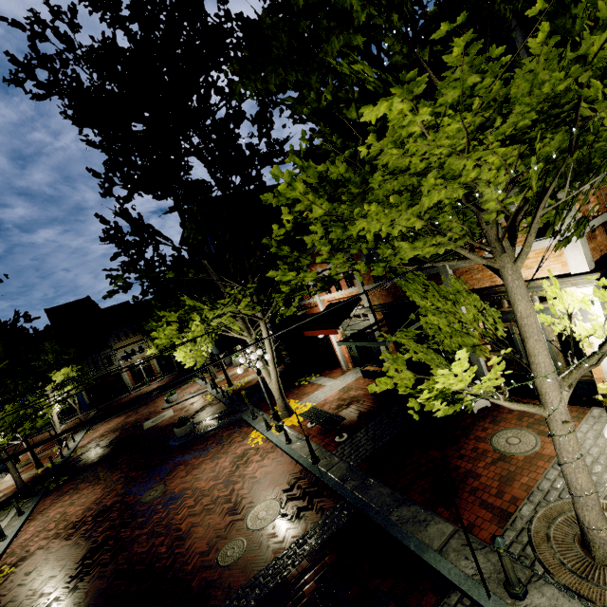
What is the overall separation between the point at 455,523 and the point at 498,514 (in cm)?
78

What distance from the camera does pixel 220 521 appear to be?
8617 millimetres

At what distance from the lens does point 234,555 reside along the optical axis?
721 cm

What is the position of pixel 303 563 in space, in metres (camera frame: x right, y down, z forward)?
(0.01, 5.41, 6.30)

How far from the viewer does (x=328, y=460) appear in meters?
9.20

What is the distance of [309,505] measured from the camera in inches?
310

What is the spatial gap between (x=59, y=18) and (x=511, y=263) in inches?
610

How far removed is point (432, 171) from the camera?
3076mm

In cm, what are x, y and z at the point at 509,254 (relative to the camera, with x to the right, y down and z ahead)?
(282, -67, 415)

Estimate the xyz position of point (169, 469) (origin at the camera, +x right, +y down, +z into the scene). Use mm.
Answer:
(-5821, 7220, 13164)

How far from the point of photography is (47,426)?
128 ft

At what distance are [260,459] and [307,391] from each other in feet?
16.6

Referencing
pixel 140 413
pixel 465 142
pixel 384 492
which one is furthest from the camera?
pixel 140 413

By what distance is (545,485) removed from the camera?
5.81 metres

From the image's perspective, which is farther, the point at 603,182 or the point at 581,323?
the point at 581,323

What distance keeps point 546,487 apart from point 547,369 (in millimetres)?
3201

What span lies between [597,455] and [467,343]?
4.59 m

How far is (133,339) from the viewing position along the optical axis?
44750 mm

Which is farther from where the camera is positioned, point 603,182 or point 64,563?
point 64,563

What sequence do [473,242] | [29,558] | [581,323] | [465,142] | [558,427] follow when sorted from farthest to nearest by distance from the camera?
[29,558], [581,323], [558,427], [473,242], [465,142]

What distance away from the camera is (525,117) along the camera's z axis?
2.60m

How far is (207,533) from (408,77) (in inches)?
417

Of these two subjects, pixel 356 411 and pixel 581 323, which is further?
pixel 356 411
